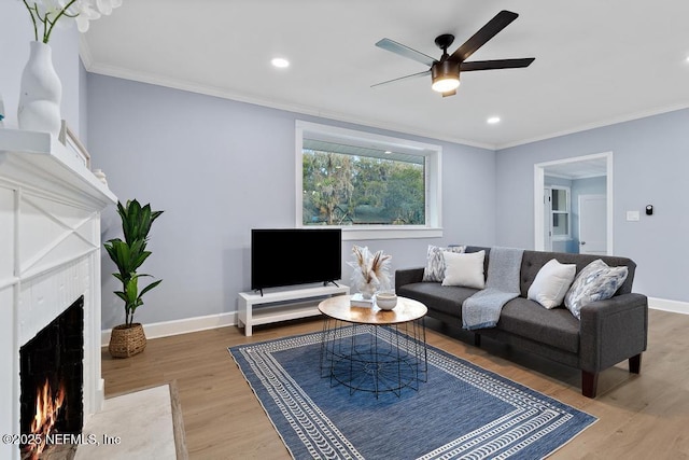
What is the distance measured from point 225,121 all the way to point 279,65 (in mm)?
971

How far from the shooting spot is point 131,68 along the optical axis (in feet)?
10.2

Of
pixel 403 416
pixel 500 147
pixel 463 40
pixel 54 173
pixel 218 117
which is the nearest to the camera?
pixel 54 173

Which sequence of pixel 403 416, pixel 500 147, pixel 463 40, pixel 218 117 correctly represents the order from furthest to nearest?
pixel 500 147 → pixel 218 117 → pixel 463 40 → pixel 403 416

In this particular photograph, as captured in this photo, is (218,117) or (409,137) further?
(409,137)

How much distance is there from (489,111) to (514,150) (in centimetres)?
199

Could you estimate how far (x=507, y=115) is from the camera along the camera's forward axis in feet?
14.7

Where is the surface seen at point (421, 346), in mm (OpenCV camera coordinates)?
(705, 1065, 3043)

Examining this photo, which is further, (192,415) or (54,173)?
(192,415)

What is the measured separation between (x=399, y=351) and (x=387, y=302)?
0.71m

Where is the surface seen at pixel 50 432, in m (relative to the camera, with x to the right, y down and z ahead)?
(-1.19, 0.82, 1.35)

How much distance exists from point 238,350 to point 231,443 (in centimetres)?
127

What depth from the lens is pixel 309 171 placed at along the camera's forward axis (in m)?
4.36

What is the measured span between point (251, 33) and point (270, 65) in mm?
501

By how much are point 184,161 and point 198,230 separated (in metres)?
0.72

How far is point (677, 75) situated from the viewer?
10.8ft

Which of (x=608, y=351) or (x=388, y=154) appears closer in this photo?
(x=608, y=351)

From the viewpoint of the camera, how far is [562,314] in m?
2.52

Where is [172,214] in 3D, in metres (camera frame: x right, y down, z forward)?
(-1.74, -0.15, 3.36)

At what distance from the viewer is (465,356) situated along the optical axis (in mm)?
2857

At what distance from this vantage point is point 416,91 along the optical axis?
11.9ft

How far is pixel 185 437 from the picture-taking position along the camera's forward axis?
178cm

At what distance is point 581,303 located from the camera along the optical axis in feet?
7.84
